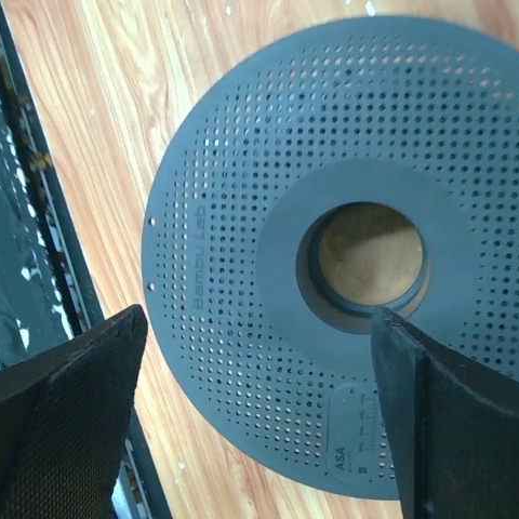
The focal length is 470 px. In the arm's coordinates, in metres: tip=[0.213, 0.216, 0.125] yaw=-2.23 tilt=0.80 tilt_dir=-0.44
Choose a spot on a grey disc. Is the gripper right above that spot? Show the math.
Grey disc: pixel (388, 110)
Spot straight below the gripper: (290, 292)
Offset right in the image: about 0.039 m
Offset up in the image: about 0.075 m
Image right, in the arm's axes = (cos(yaw), sin(yaw)) = (cos(-2.23), sin(-2.23)) = (-0.612, -0.790)
Image up, in the arm's axes = (-sin(yaw), cos(yaw)) = (0.790, -0.612)
Move = offset right * image right + offset up * image up = 0.039 * (-0.612, -0.790) + 0.075 * (0.790, -0.612) = (0.035, -0.077) m
Target = tip + move = (0.213, 0.216) + (0.035, -0.077) = (0.248, 0.139) m
Length of the move = sqrt(0.035^2 + (-0.077)^2) = 0.085 m
Lined up (within 0.02 m)? 0.085 >= 0.02, so no
